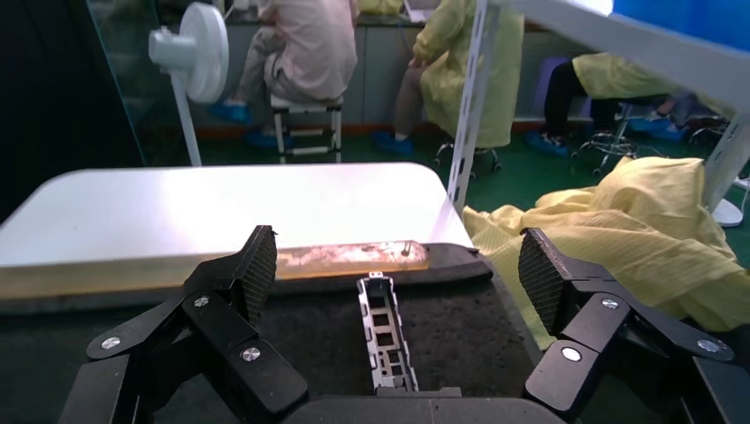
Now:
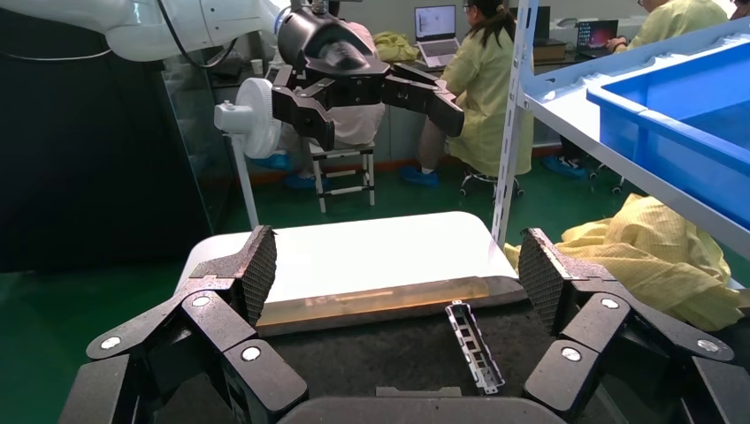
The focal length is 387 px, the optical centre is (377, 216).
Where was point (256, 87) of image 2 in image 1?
[201, 15]
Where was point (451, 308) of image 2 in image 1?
[365, 283]
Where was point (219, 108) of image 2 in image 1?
[154, 36]
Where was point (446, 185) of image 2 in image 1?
[420, 154]
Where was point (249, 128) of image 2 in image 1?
[192, 64]
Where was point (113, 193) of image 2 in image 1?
[26, 130]
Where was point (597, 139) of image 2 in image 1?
[606, 15]
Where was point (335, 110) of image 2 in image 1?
[299, 56]
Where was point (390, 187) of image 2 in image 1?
[360, 153]
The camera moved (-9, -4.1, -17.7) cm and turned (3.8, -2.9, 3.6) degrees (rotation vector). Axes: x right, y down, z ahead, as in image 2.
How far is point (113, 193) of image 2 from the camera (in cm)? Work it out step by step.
In image 1: (26, 130)
Lens distortion: small
With the camera's turn undone = (26, 130) rotated by (-3.8, 2.9, -3.6) degrees = (60, 180)
Disparity in x = 60 - 113 = -53 px
Pixels from centre = 60 - 377 = -317 px
Depth = (focal length * move right - pixels from centre * move ahead) / disparity = (387 * (-9) - (-317) * (-17.7)) / (-53) = (-3483 - 5610.9) / (-53) = -9093.9 / (-53) = 171.6 cm
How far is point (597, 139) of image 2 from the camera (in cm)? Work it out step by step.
In image 1: (606, 15)
Lens distortion: small
With the camera's turn undone = (606, 15) rotated by (-3.8, 2.9, -3.6) degrees = (613, 27)
Disparity in y = 27 - 139 = -112 px
Pixels from centre = 27 - 216 = -189 px
Depth = (focal length * move down - pixels from centre * move ahead) / disparity = (387 * (-4.1) - (-189) * (-17.7)) / (-112) = (-1586.7 - 3345.3) / (-112) = -4932 / (-112) = 44.0 cm
